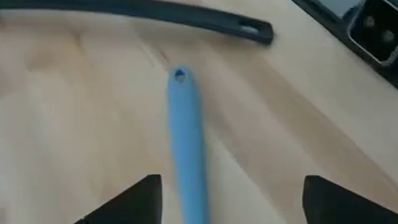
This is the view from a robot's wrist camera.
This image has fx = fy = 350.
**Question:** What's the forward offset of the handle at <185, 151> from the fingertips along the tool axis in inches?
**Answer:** 5

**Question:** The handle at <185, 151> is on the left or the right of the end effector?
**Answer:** left

